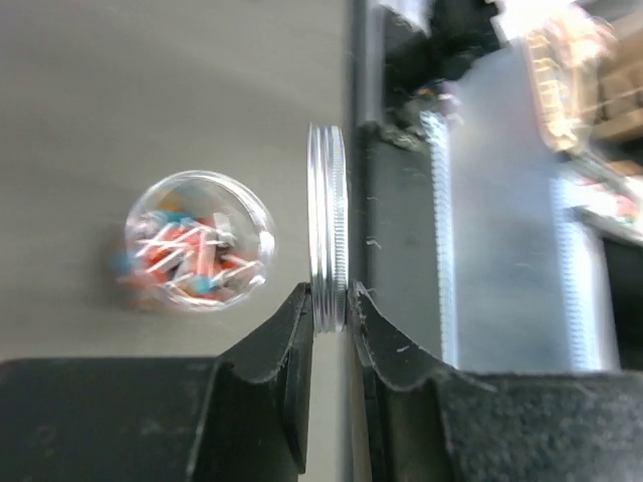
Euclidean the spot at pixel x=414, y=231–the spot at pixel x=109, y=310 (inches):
13
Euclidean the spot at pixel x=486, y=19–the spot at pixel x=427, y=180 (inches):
8
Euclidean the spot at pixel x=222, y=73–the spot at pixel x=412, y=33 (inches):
12
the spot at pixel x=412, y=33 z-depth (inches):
22
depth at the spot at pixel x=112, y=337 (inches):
11
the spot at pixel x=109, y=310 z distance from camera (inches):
11
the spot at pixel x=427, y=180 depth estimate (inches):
20
